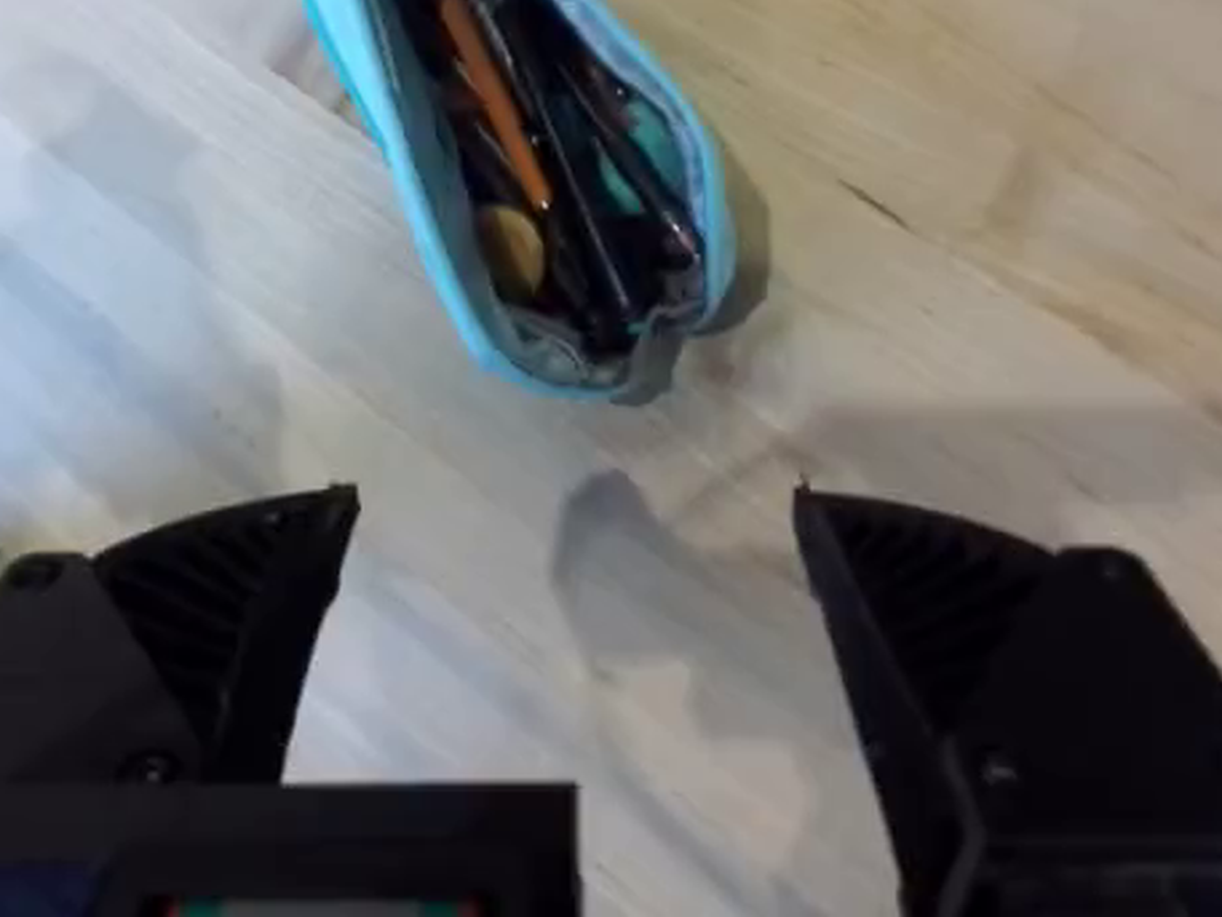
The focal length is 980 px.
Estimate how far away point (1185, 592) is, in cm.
34.3
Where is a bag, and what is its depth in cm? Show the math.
Location: (367, 76)
Edges: (404, 211), (677, 83)
Apparent size = √((677 − 404)² + (211 − 83)²) = 302 px
Actual size ≈ 9.2 cm
Depth = focal length × actual size / apparent size = 980 × 9.2 / 302 = 29.9 cm
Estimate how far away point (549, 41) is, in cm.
35.9
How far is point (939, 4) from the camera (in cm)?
36.5
